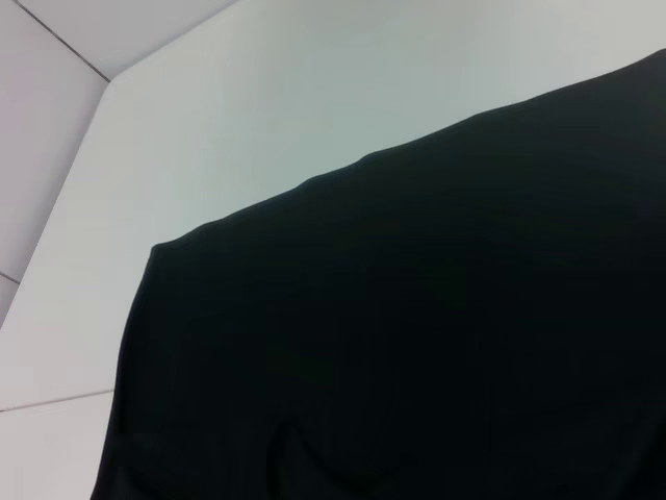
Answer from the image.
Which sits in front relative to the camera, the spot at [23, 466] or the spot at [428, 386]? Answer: The spot at [23, 466] and the spot at [428, 386] differ in depth, and the closer of them is the spot at [428, 386].
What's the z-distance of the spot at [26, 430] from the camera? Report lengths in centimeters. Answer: The distance from the camera to the spot at [26, 430] comes out to 67.9cm.
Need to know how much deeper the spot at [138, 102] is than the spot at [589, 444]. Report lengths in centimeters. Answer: Along the viewing axis, the spot at [138, 102] lies beyond the spot at [589, 444] by 64.3cm.
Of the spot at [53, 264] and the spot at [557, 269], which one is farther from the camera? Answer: Looking at the spot at [557, 269] and the spot at [53, 264], the one further back is the spot at [53, 264].
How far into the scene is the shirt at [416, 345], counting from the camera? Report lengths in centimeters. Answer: The range from the camera to the shirt at [416, 345] is 42.6cm.
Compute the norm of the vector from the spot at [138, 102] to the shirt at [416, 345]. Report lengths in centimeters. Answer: Measured in 3D, the distance from the spot at [138, 102] to the shirt at [416, 345] is 71.4cm.
